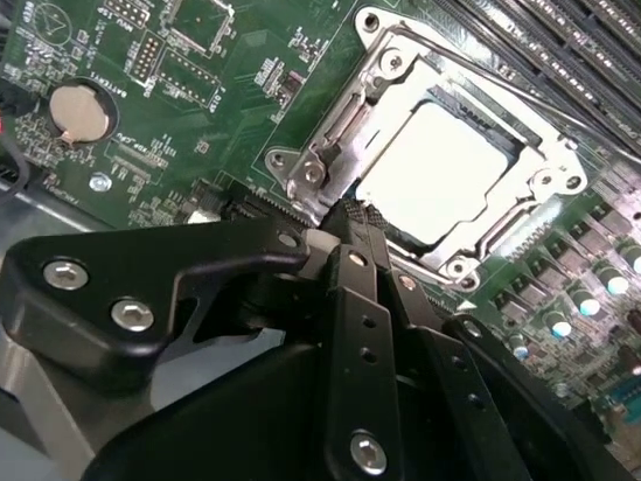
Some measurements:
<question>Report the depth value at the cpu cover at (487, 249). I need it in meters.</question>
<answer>It's about 0.180 m away.</answer>
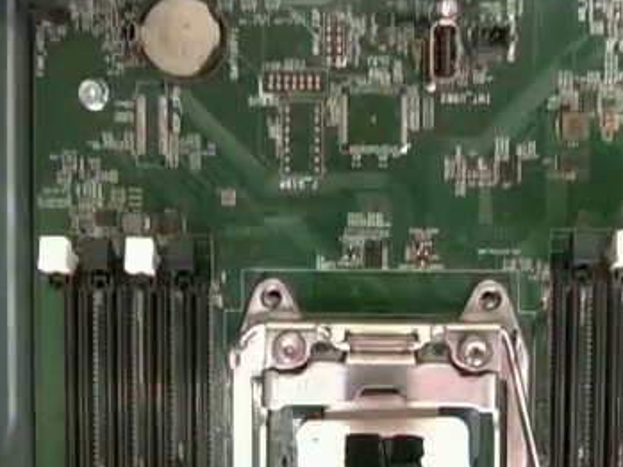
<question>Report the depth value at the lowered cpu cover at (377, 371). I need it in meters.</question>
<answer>It's about 0.177 m away.</answer>
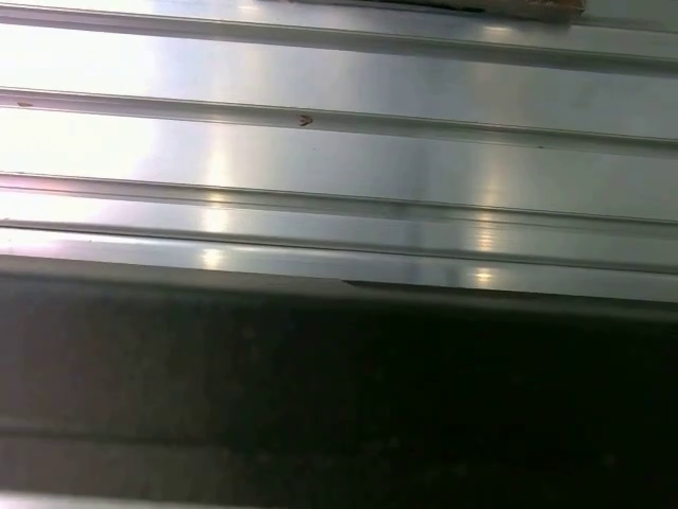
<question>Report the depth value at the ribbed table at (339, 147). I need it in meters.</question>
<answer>It's about 0.203 m away.</answer>
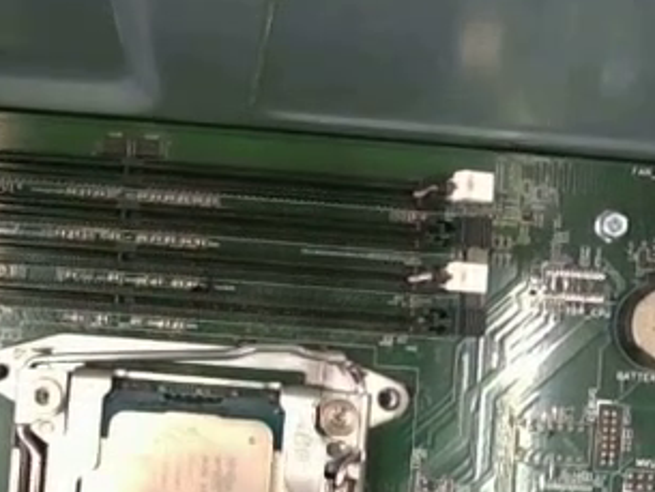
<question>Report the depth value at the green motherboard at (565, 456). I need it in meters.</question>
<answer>It's about 0.212 m away.</answer>
